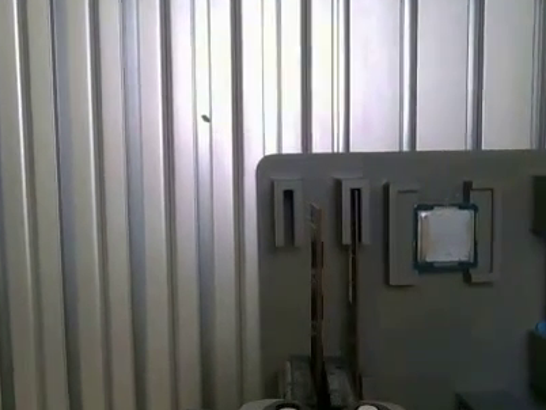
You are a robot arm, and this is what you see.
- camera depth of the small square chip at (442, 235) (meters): 0.29
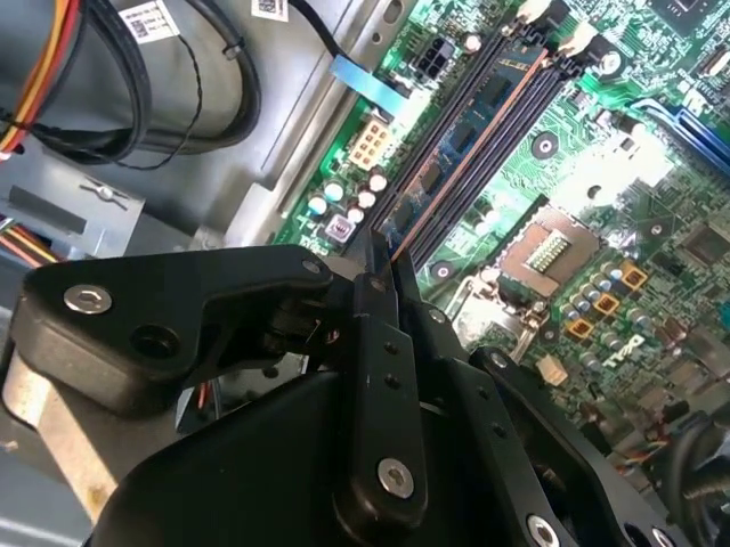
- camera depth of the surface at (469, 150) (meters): 0.18
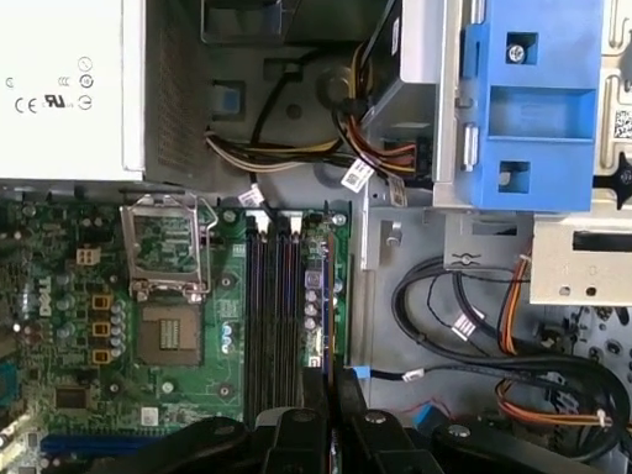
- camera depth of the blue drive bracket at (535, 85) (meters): 0.17
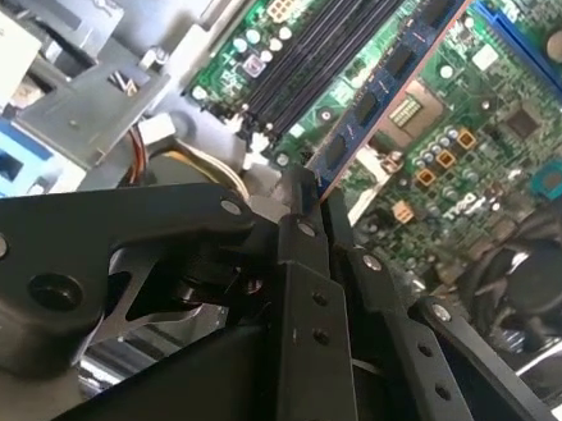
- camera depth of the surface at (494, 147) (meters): 0.35
